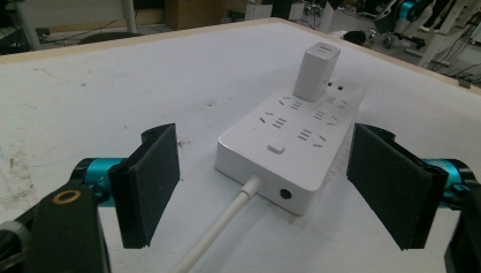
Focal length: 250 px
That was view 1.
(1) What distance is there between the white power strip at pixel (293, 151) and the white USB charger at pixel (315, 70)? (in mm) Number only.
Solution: 100
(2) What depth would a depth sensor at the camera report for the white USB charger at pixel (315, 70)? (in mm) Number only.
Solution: 253
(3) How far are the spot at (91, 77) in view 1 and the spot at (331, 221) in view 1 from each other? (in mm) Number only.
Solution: 311
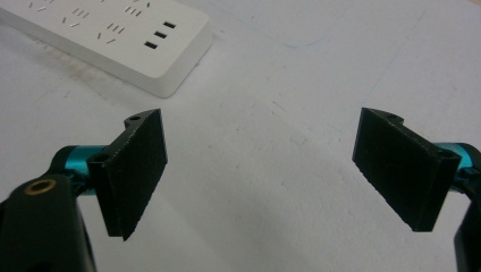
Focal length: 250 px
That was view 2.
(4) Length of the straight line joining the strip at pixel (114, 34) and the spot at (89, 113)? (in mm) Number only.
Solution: 73
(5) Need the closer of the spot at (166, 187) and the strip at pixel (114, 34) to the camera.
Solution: spot at (166, 187)
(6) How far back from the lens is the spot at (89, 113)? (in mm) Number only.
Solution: 218
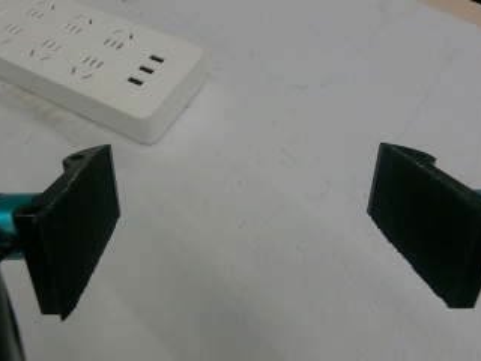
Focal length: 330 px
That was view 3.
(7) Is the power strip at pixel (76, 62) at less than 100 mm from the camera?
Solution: No.
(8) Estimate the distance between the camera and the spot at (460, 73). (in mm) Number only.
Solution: 308
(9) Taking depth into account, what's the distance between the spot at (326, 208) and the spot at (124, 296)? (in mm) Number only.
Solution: 140
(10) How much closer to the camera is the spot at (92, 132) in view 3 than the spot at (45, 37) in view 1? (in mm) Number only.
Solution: 1622
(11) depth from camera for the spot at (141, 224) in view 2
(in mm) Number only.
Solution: 178
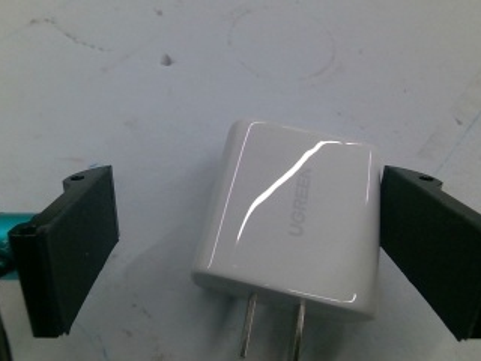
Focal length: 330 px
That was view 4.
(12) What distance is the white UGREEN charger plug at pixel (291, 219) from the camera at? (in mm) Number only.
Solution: 81
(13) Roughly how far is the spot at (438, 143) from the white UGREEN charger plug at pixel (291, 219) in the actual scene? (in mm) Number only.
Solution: 91
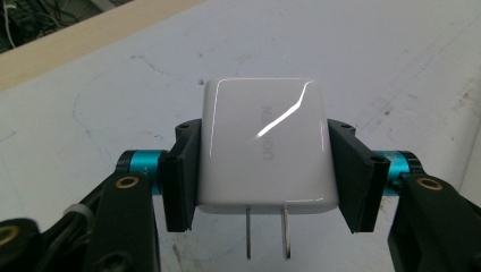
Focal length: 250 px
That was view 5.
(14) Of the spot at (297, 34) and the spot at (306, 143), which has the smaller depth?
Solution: spot at (306, 143)
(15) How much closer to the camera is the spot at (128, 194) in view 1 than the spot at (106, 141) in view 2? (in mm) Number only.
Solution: 135
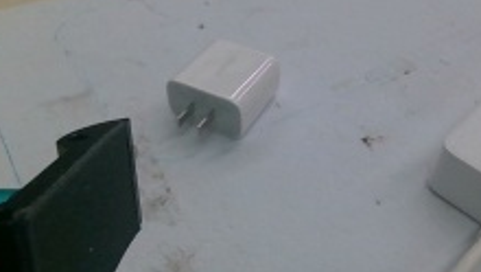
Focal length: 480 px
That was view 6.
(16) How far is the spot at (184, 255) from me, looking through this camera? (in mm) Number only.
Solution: 216
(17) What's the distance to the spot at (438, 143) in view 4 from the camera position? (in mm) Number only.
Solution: 137
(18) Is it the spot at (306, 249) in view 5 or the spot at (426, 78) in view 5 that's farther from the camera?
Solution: spot at (426, 78) in view 5
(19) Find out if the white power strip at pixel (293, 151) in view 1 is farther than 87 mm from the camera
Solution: Yes.
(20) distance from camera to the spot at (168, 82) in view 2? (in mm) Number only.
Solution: 210
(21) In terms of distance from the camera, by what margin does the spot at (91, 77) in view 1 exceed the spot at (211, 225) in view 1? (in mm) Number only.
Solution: 133
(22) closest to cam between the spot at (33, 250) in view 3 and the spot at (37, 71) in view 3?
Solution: spot at (33, 250) in view 3
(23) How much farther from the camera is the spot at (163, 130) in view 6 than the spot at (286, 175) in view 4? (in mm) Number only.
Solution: 188
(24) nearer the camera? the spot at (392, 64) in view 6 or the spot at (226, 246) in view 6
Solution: spot at (226, 246) in view 6
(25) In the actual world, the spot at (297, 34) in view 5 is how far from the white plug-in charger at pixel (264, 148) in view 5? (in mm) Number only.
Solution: 185
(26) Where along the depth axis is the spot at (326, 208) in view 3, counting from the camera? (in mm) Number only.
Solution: 224
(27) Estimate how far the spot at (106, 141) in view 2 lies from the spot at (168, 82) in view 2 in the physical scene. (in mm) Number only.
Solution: 72
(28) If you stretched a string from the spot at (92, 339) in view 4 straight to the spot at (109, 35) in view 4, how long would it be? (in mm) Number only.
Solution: 129
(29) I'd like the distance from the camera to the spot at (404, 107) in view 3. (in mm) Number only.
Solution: 279
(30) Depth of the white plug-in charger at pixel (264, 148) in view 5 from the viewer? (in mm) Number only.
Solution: 93
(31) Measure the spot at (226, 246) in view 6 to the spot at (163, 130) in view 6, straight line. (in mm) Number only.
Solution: 85
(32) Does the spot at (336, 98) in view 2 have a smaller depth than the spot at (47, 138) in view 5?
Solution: No.
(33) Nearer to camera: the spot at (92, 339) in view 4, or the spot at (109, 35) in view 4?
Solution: spot at (92, 339) in view 4
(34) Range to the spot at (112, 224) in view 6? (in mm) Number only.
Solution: 89
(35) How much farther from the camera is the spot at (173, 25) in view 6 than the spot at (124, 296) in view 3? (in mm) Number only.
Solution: 169
